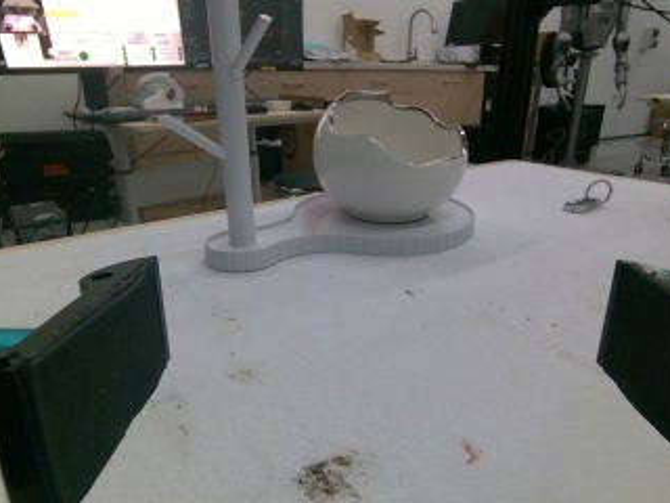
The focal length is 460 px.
What is the distance between the camera and the spot at pixel (189,55) in feet? A rough figure will do.
Answer:
It's 6 feet away.
How far into the scene is the spot at pixel (390,55), counting from the camera in feet? A rough figure will do.
Answer:
Around 11 feet.
what is distance of the spot at pixel (423,101) to the camera
In feet, please. A rough figure will do.
Answer:
Approximately 10 feet.
Which object has the greater depth, the spot at pixel (476,114) or the spot at pixel (225,78)?
Answer:
My answer is the spot at pixel (476,114).
